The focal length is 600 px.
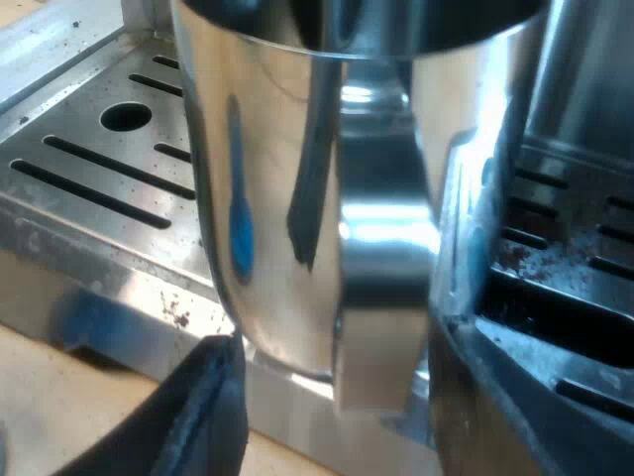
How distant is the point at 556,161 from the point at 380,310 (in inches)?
6.26

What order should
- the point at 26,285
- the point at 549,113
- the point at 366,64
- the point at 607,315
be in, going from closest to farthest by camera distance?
1. the point at 366,64
2. the point at 607,315
3. the point at 26,285
4. the point at 549,113

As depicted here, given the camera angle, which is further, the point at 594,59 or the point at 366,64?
the point at 594,59

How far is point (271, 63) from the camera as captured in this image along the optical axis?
0.100 meters

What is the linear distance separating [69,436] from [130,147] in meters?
0.103

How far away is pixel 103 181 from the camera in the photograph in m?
0.209

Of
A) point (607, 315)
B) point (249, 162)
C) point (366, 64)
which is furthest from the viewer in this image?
point (607, 315)

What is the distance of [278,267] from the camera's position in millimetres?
136

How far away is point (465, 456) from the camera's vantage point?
0.098 metres

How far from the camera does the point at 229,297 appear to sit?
0.528 feet

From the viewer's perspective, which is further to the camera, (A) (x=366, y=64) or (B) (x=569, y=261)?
(B) (x=569, y=261)

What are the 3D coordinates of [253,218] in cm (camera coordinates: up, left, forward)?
(0.6, 1.6, 12.9)

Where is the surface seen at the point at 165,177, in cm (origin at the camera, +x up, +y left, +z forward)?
(2.5, 5.6, 21.1)

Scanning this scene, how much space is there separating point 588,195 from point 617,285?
0.135 feet

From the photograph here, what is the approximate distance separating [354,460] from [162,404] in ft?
0.282

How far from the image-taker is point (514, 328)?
0.575 feet

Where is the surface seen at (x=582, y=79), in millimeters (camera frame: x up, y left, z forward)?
(58, -89, 211)

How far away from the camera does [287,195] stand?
0.119 metres

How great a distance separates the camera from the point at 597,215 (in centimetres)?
20.5

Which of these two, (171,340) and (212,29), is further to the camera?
(171,340)

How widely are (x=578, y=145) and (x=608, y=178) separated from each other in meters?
0.016

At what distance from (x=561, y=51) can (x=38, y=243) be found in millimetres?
184

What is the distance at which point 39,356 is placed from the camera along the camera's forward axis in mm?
228
